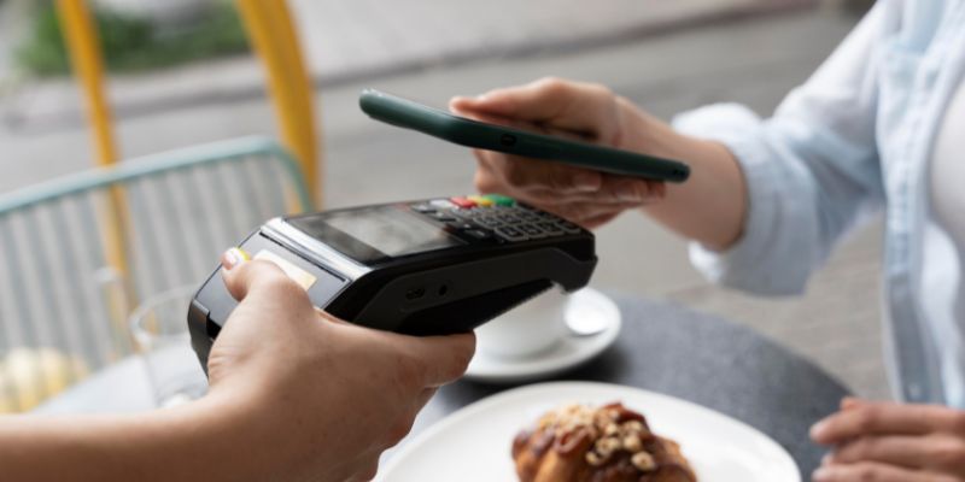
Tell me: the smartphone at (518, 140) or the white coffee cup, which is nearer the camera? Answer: the smartphone
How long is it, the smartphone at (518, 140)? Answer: roughly 16 cm
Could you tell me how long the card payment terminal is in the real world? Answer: roughly 17 cm
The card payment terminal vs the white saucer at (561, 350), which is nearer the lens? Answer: the card payment terminal
